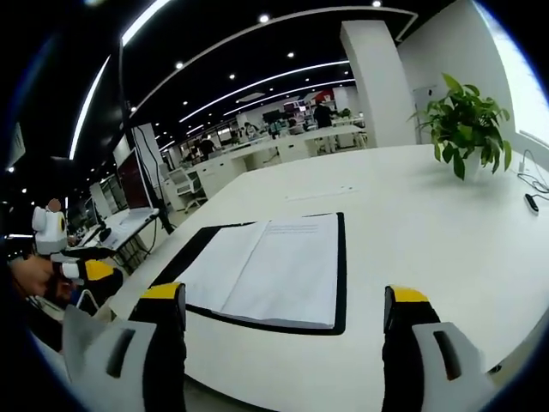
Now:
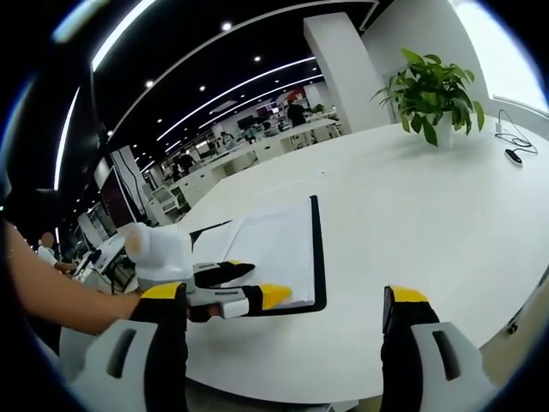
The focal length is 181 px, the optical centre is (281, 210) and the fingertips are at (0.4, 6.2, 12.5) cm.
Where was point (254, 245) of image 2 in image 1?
[277, 257]
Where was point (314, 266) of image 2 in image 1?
[337, 288]
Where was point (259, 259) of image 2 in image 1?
[281, 273]
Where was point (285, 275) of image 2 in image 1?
[307, 294]
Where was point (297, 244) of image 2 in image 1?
[322, 263]
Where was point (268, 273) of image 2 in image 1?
[289, 289]
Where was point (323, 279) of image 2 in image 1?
[344, 302]
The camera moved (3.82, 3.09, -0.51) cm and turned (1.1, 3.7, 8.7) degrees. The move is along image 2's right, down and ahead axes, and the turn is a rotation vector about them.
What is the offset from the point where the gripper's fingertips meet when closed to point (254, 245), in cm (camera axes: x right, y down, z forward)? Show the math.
In image 1: (277, 257)
Lens distortion: small
Corrected for the turn = (277, 257) rotated by (-1.1, -3.7, -8.7) degrees = (273, 262)
Shift in x = 273 - 254 = 19 px
Pixels from centre = 273 - 281 = -8 px
Depth = (focal length * move right - pixels from centre * move ahead) / shift = (181 * 3.82 - (-8) * (-0.51)) / 19 = (691.42 - 4.08) / 19 = 687.34 / 19 = 36.2 cm
Right of the camera = (x - centre x) * depth / focal length = (254 - 281) * 36.2 / 181 = -5.4 cm
Down from the camera = (y - centre y) * depth / focal length = (245 - 210) * 36.2 / 181 = 7.0 cm
Offset = (right, down, depth) - fingertips = (-5.4, 7.0, 36.2) - (0.4, 6.2, 12.5) = (-5.8, 0.8, 23.7) cm
Between the fingers? no
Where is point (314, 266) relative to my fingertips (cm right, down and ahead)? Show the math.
In image 1: (337, 288)
Lens distortion: too large to triangulate
Depth ≈ 26.5 cm
Right of the camera ≈ 5.1 cm
Down from the camera ≈ 8.5 cm
Offset = (right, down, depth) - fingertips = (5.1, 8.5, 26.5) - (0.4, 6.2, 12.5) = (4.7, 2.3, 14.0) cm
Between the fingers? no
